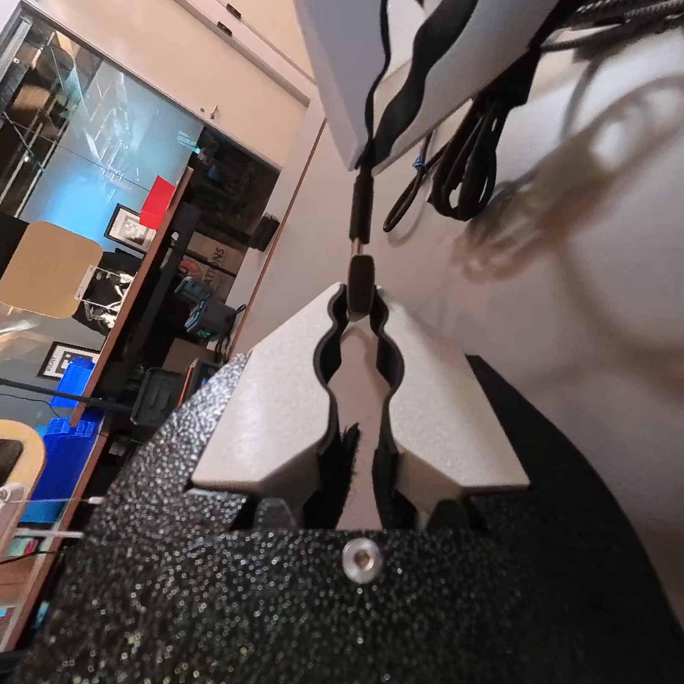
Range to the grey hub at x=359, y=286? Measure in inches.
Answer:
4.6 inches
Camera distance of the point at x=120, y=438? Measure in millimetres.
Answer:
1883 millimetres
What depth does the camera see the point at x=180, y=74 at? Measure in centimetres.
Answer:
339.0 centimetres
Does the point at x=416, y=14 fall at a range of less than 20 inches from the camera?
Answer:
Yes
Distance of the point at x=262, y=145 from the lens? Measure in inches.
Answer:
151.6 inches
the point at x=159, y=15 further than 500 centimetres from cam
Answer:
No
